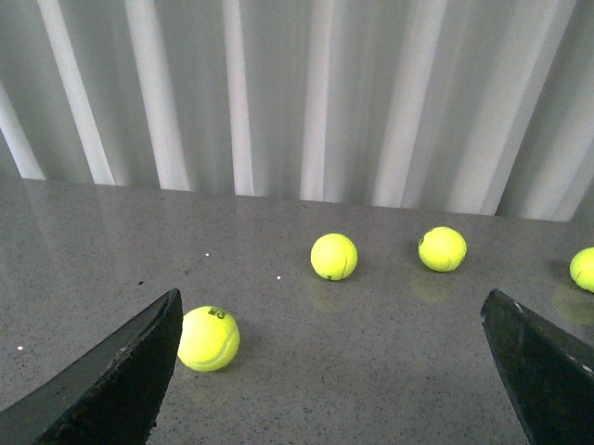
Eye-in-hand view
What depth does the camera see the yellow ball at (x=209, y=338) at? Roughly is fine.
Around 36 centimeters

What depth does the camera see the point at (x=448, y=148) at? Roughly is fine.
Around 69 centimeters

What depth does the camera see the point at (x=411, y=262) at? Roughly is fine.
Around 59 centimeters

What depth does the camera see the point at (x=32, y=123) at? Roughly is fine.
Around 71 centimeters

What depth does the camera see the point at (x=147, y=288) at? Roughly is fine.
Around 50 centimeters

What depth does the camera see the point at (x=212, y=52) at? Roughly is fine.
Around 63 centimeters

